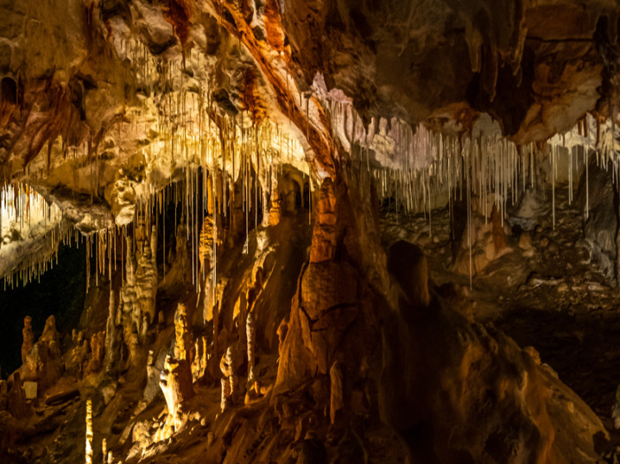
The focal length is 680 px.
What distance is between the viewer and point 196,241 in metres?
16.2

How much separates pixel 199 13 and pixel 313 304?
14.7ft

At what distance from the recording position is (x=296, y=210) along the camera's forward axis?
48.3ft

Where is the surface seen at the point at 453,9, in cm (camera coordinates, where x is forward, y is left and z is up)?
(753, -158, 244)

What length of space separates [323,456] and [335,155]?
5306mm

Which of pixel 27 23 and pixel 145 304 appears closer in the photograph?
pixel 27 23

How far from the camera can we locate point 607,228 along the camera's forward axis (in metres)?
14.9

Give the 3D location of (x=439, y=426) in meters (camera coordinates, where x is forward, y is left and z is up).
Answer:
(7.35, -1.41, -2.11)

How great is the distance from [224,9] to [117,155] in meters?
4.68

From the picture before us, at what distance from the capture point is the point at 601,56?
7.99m

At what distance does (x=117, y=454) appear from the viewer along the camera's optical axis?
12.0m

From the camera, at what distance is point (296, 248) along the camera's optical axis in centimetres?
1351

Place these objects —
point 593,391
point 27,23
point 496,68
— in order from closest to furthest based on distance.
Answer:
point 496,68, point 27,23, point 593,391

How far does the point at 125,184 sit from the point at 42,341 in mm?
5374

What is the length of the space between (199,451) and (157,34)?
20.4 feet

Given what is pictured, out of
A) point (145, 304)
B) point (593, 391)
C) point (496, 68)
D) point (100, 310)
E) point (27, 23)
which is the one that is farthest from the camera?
point (100, 310)

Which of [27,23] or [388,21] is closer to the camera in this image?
[388,21]

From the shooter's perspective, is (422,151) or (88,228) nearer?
(422,151)

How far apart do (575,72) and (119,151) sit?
325 inches

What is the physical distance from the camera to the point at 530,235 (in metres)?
15.5

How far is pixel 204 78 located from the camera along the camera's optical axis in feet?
35.9

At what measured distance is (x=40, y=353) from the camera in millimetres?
16056

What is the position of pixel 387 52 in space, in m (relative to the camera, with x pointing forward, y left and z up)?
(8.08, -0.91, 2.13)
